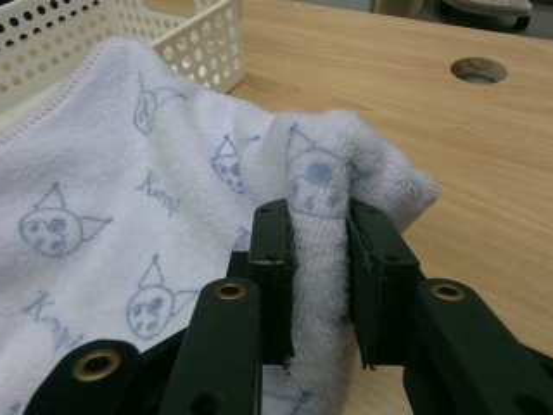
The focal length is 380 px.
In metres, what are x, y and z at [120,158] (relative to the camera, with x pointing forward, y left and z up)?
(0.143, 0.059, 0.019)

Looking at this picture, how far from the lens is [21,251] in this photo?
115 mm

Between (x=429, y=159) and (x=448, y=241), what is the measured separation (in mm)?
74

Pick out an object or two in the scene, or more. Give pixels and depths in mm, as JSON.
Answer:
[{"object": "white perforated basket", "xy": [47, 52], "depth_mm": 396}]

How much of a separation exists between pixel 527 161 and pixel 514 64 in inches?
5.49

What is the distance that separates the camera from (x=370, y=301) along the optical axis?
0.075 m

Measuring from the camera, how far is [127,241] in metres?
0.119

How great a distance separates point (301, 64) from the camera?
15.30 inches

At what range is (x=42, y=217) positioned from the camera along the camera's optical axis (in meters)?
0.123

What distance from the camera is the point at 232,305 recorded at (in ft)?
0.211

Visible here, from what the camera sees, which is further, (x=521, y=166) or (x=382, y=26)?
(x=382, y=26)

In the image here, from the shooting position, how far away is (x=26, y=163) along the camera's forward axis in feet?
0.432

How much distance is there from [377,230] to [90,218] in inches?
3.73

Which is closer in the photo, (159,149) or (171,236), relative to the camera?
(171,236)

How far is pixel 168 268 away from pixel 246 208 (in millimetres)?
28

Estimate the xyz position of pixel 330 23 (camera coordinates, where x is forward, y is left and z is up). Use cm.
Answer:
(44.9, -6.5, 22.1)

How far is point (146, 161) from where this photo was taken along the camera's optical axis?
13.9cm

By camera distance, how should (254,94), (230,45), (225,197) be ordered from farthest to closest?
(254,94)
(230,45)
(225,197)
